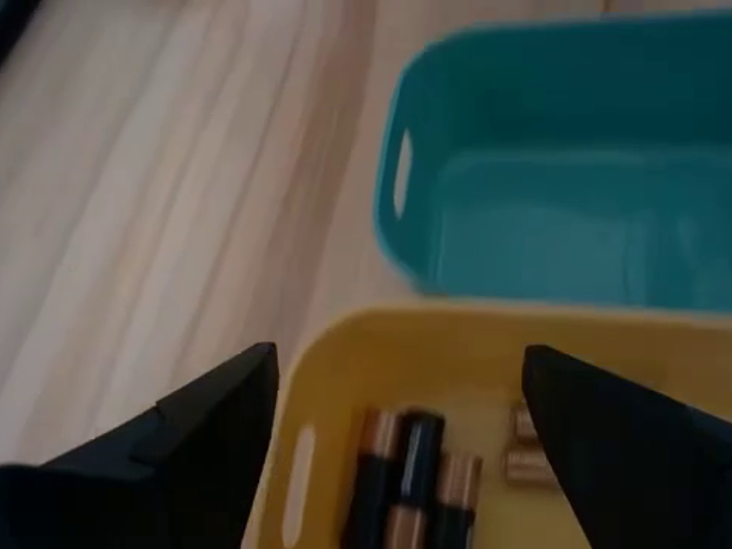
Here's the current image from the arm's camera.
0.1 meters: is the spot at pixel (x=622, y=84) farther than that from the camera?
Answer:
yep
0.26 meters: is the spot at pixel (x=308, y=427) farther than that from the camera?
Answer:
nope
0.5 meters: is the spot at pixel (x=206, y=131) farther than that from the camera?
Answer:
nope
0.3 meters: is the spot at pixel (x=484, y=138) farther than that from the camera?
Answer:
nope
